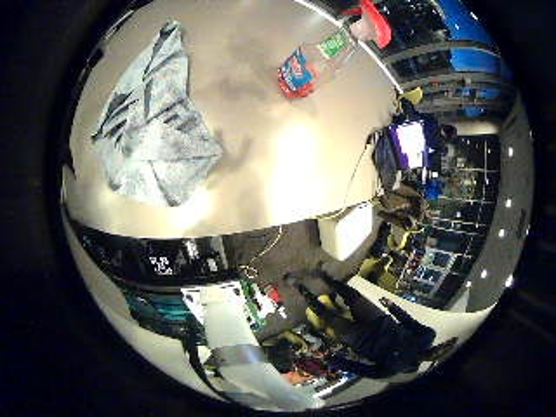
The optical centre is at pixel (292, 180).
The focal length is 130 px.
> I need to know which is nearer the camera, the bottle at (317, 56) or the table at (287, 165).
The bottle
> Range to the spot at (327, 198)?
Roughly 413 mm
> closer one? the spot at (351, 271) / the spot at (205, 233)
The spot at (205, 233)
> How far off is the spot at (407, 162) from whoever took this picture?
Roughly 705 mm
